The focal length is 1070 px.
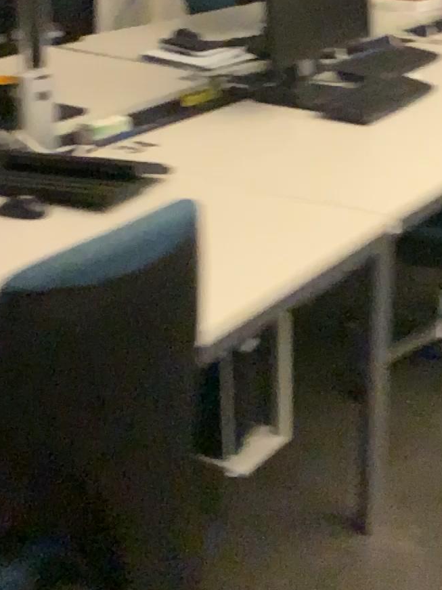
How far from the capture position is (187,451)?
249 cm

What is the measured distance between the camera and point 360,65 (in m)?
3.27

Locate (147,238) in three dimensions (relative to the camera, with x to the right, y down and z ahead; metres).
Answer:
(-0.09, -0.07, 1.35)

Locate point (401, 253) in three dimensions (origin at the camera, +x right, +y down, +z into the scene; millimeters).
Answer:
(555, -126, 3293)

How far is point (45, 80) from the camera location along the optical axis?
3.17 m

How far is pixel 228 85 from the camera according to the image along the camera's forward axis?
3.06 meters

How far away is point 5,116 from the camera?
277 centimetres

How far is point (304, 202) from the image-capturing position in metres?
2.20

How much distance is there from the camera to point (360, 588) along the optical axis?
2246mm

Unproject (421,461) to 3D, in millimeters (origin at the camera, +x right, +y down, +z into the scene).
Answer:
(485, 399, 2643)

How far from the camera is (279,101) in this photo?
291cm

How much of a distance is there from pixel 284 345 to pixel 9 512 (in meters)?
1.14

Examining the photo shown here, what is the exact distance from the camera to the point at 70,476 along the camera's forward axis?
1.40 meters
